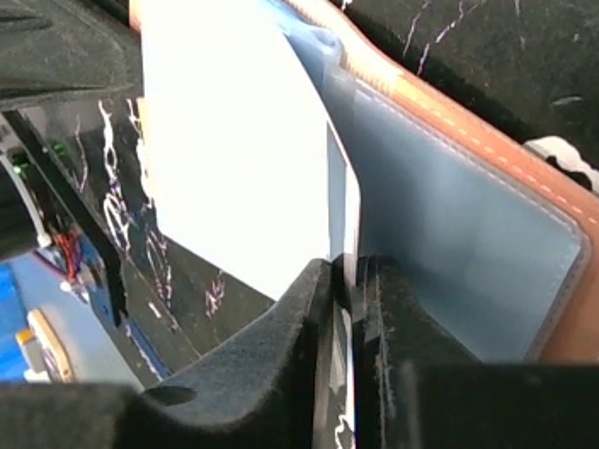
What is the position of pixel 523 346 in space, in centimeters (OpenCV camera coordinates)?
(4.1, 2.2, 11.9)

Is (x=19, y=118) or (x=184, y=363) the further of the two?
(x=19, y=118)

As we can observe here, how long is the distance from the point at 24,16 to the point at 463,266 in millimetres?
136

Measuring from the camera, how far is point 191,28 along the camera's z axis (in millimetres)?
165

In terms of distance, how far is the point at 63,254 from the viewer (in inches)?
17.35

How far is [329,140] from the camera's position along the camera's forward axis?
14.2 cm

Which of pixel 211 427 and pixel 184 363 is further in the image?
pixel 184 363

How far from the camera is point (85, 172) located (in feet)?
1.180

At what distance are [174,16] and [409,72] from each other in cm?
7.1

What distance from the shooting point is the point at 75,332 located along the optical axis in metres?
0.598

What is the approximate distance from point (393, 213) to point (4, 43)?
0.404 ft

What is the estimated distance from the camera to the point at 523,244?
0.364 ft

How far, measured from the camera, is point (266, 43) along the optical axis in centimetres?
14.8

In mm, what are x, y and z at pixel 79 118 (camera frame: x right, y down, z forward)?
(-103, -50, 327)

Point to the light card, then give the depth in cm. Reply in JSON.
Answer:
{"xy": [230, 135], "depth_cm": 17.2}

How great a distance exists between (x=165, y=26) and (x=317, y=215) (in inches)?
2.46

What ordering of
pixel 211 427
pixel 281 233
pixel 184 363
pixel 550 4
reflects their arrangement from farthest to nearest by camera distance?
pixel 184 363 → pixel 281 233 → pixel 550 4 → pixel 211 427

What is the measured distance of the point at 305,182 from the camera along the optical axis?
158 mm
